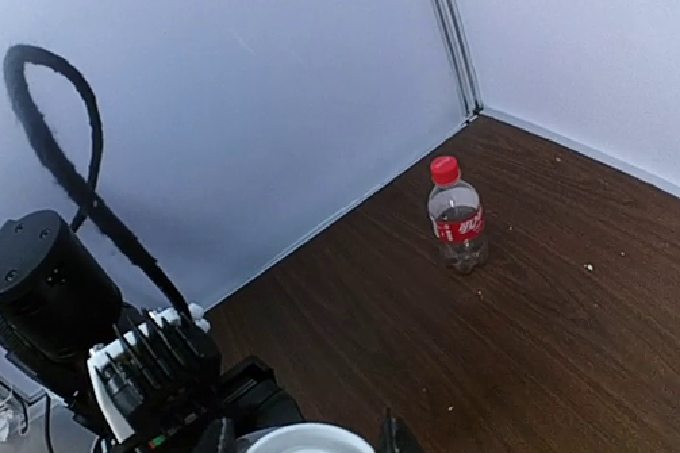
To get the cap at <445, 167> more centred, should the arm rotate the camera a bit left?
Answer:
no
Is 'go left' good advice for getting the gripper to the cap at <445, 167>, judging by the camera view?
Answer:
no
